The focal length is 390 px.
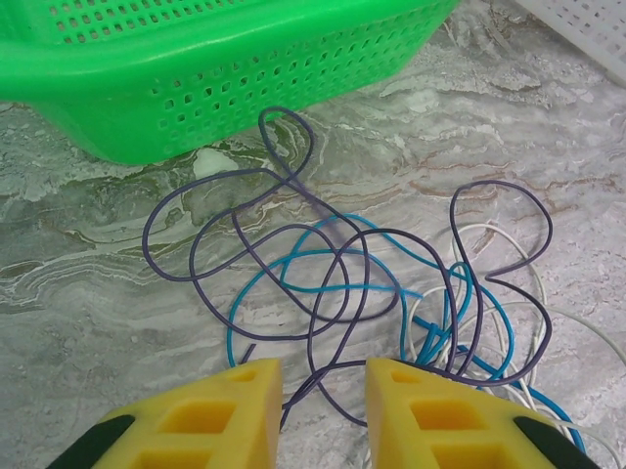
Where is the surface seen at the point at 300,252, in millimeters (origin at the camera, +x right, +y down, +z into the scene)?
(-8, 8, 181)

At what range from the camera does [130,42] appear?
92mm

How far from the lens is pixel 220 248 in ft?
0.581

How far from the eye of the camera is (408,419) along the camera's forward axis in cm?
6.3

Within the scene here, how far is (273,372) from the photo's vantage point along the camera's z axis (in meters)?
0.082

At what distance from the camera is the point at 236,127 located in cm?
18.2

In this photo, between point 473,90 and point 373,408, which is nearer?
point 373,408

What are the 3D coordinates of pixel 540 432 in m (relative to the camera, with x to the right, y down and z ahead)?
(0.034, 0.031, 0.059)

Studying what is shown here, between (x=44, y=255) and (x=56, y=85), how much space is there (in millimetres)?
103

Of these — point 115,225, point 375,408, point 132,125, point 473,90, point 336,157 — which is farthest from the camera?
point 473,90

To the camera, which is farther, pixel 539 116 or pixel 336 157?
pixel 539 116

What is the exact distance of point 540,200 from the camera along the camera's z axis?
0.725 feet

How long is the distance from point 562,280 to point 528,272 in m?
0.020

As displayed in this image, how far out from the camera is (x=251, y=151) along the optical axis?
7.84 inches

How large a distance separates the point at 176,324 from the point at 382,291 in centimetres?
9.4

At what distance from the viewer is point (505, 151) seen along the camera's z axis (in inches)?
9.06

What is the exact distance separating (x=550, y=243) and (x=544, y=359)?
6.4 centimetres

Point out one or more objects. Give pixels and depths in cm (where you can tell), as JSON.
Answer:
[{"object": "green basket", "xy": [197, 88], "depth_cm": 13.4}, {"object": "tangled cables", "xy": [342, 283]}, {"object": "marble table", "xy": [89, 304], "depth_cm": 15.8}]
